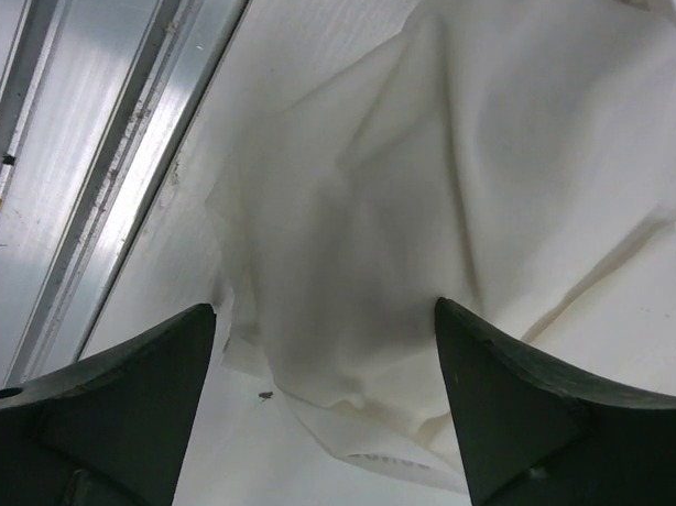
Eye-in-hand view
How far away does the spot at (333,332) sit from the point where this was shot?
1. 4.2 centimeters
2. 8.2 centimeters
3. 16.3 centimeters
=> 3.
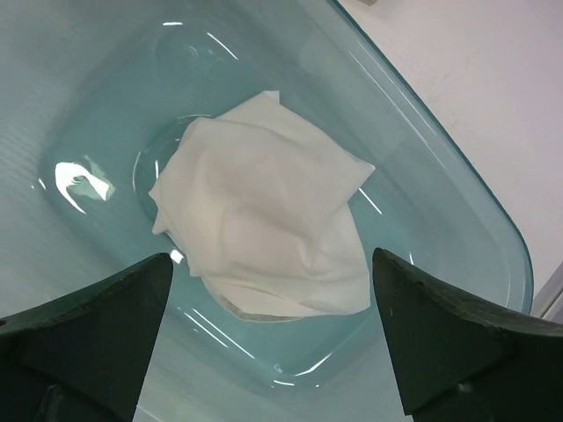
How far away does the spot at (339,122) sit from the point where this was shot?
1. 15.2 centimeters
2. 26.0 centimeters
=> 2.
